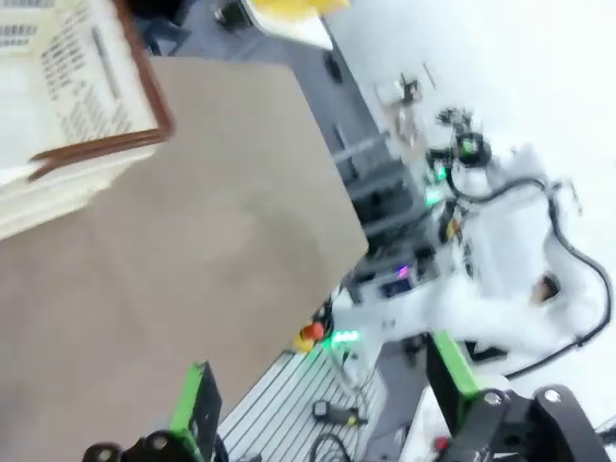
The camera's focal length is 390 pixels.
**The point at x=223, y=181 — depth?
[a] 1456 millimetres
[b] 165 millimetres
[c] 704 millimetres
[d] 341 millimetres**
c

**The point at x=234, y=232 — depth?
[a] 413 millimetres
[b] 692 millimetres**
b

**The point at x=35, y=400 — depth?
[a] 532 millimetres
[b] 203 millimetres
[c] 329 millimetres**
c

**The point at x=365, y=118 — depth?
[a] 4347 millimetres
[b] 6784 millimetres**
a

